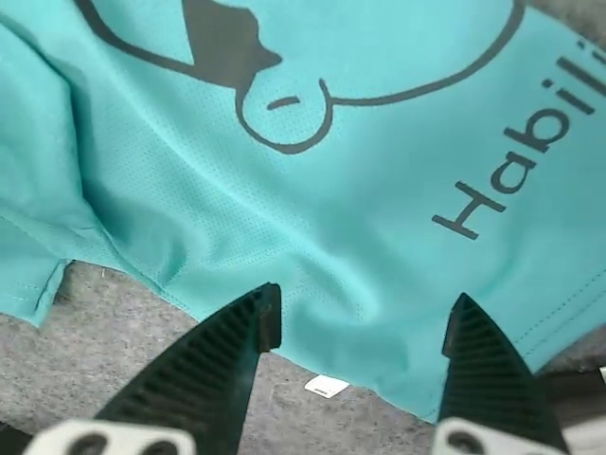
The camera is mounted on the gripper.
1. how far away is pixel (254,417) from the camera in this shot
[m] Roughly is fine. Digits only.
0.23
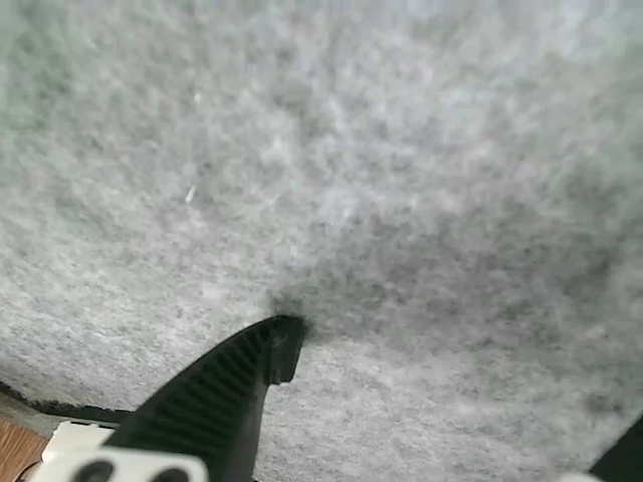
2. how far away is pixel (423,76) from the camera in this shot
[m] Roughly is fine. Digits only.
0.06
